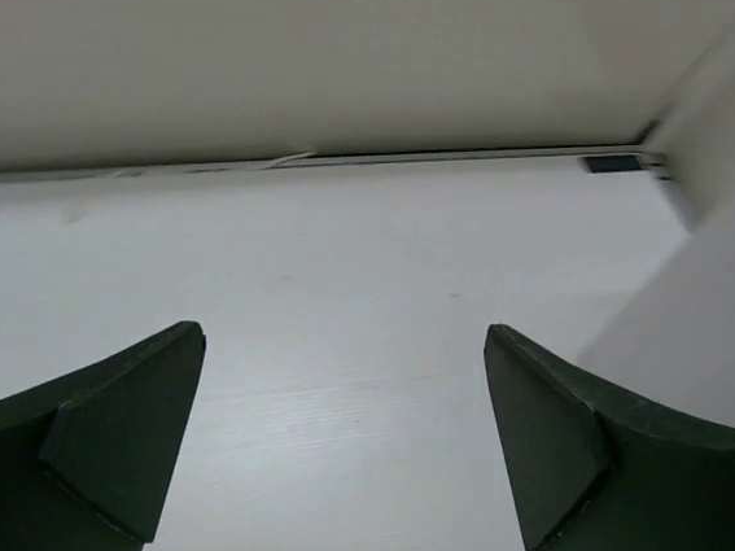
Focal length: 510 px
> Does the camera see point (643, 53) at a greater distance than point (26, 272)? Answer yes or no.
Yes
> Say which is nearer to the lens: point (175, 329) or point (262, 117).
point (175, 329)
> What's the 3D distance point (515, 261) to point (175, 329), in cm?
58.8
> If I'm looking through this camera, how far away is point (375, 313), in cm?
59.8
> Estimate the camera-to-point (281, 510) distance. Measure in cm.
47.7
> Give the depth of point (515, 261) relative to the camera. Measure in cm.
66.9
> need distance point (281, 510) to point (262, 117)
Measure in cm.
45.8
